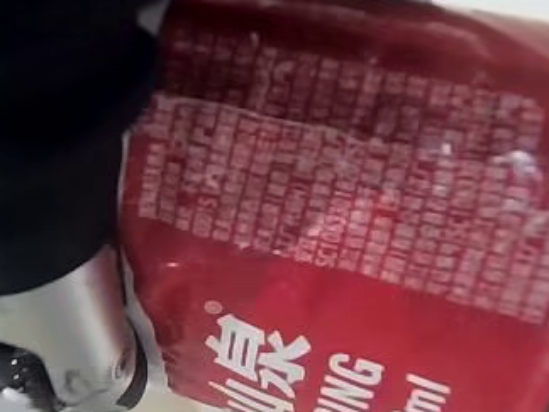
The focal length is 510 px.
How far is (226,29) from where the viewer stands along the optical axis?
7.8 cm

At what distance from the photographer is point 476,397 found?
0.265 ft

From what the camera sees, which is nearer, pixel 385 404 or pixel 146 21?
pixel 146 21

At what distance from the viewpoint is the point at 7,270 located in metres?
0.063

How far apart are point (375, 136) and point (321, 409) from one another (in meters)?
0.047

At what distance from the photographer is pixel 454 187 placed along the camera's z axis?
7.4 cm

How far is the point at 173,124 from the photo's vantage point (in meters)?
0.075

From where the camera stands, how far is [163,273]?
0.080m

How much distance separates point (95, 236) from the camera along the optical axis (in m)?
0.068

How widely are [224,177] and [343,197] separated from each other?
0.057 ft

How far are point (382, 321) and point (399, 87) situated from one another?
0.034 meters

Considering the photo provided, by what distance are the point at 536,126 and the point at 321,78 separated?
0.097 feet

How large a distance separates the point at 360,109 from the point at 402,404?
4.7 centimetres

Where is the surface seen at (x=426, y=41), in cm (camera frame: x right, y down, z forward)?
(2.2, -2.4, 7.9)

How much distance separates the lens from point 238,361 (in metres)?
0.086

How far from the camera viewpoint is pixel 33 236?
2.37 inches

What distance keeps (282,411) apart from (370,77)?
58 mm

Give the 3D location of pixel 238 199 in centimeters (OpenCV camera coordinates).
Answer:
(-0.5, -0.1, 7.6)

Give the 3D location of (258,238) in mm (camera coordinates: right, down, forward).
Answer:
(-2, 5, 77)
